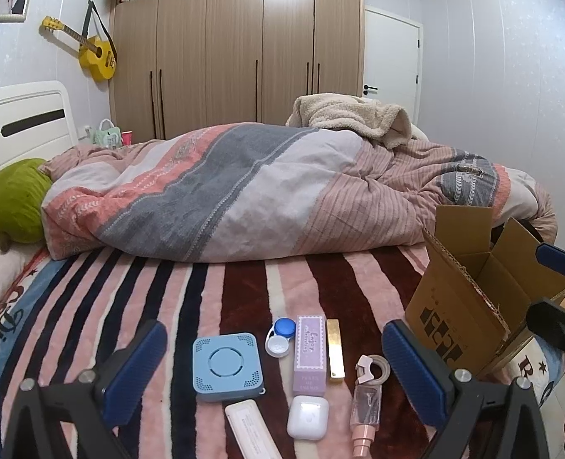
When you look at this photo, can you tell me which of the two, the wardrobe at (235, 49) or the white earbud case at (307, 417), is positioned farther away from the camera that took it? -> The wardrobe is more distant.
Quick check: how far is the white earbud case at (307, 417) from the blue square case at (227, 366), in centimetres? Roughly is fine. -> I get 11 centimetres.
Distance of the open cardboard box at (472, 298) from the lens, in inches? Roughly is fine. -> It's about 7 inches away.
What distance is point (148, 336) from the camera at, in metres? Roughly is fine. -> 0.09 metres or so.
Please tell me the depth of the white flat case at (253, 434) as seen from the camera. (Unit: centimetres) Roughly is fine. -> Approximately 19 centimetres.
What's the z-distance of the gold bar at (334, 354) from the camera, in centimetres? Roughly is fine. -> Maybe 28 centimetres.
